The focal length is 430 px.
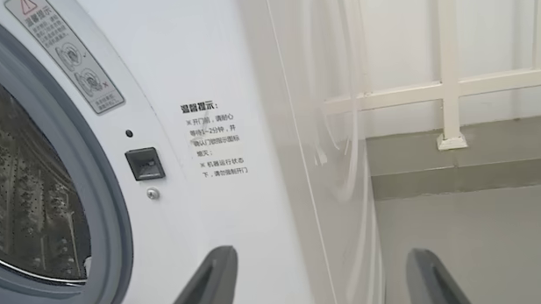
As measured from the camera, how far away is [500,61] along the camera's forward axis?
95.6 centimetres

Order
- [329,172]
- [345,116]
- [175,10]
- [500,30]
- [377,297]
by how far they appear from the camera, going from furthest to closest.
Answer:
[500,30]
[377,297]
[345,116]
[329,172]
[175,10]

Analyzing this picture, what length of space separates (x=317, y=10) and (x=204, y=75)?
0.563 feet

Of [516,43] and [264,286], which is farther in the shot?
[516,43]

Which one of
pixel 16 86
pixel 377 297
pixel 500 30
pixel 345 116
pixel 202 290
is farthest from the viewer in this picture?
pixel 500 30

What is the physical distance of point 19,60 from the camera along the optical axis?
10.96 inches

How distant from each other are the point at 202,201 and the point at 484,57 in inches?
35.64

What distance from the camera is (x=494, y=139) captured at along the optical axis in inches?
40.83

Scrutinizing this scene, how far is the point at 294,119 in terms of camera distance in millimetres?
275

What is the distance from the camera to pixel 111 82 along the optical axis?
27.2cm

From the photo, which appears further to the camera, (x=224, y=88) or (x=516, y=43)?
(x=516, y=43)

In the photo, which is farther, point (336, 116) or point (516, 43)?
point (516, 43)

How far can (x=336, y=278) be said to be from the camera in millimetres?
352

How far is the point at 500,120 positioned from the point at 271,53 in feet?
3.429

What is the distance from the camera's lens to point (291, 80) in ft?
0.907

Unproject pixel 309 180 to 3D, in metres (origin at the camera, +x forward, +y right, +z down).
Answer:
(0.296, 0.027, 0.021)

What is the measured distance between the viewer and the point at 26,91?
0.285 meters

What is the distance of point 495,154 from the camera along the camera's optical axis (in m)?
0.971

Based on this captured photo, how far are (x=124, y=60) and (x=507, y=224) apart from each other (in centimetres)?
85.4

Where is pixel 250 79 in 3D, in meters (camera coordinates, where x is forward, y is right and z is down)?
(0.233, -0.010, -0.038)

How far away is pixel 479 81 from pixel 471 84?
17mm

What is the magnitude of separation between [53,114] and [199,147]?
0.347ft

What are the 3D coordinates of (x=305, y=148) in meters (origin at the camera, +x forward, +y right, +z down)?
(0.298, 0.024, -0.002)
